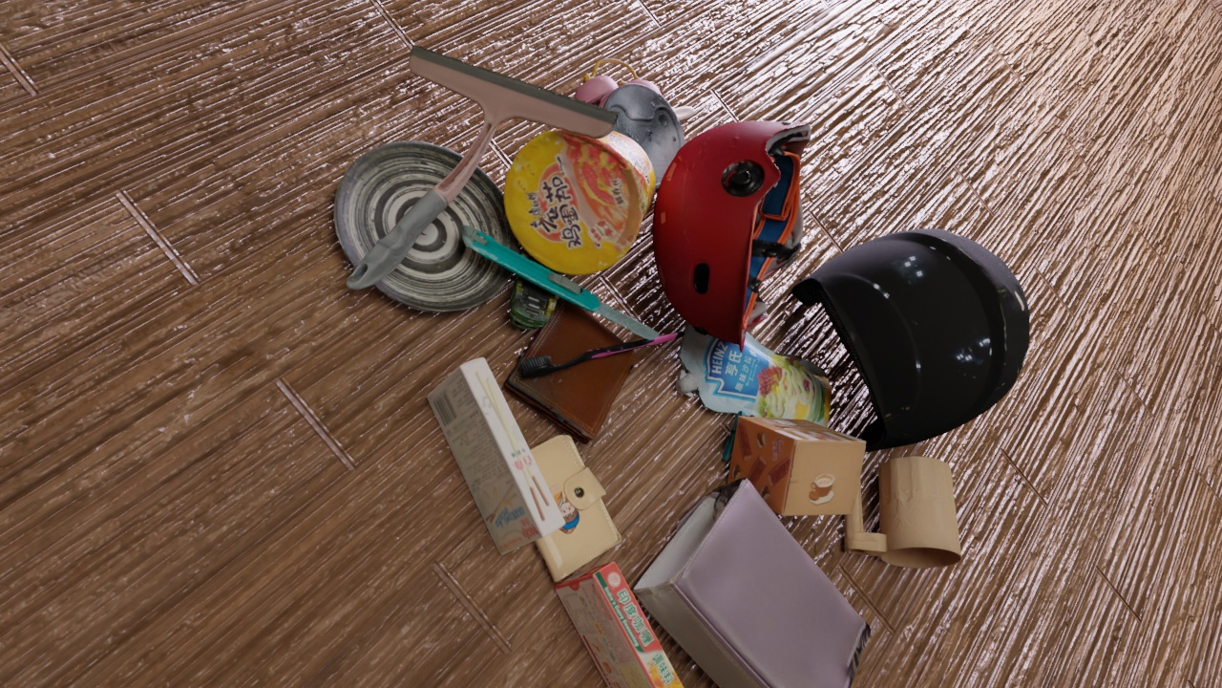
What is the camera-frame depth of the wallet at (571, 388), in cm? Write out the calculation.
Edges: (606, 327), (545, 415)
True size across the view ≈ 10.4 cm
Size in the image = sqrt((606 - 545)^2 + (415 - 327)^2) = 107 px
Focal length ≈ 880 px
Distance = focal length * true size / size in the image = 880 * 10.4 / 107 = 85.5 cm
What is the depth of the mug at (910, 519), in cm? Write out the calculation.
Edges: (844, 522), (957, 522)
True size across the view ≈ 12.5 cm
Size in the image = 957 - 844 = 113 px
Distance = focal length * true size / size in the image = 880 * 12.5 / 113 = 97.3 cm
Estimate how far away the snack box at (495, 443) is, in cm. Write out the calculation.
Edges: (453, 370), (534, 541)
True size across the view ≈ 16.0 cm
Size in the image = sqrt((534 - 453)^2 + (541 - 370)^2) = 189 px
Distance = focal length * true size / size in the image = 880 * 16.0 / 189 = 74.5 cm
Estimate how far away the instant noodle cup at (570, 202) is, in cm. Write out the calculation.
Edges: (503, 200), (652, 200)
True size across the view ≈ 14.7 cm
Size in the image = 652 - 503 = 149 px
Distance = focal length * true size / size in the image = 880 * 14.7 / 149 = 86.8 cm
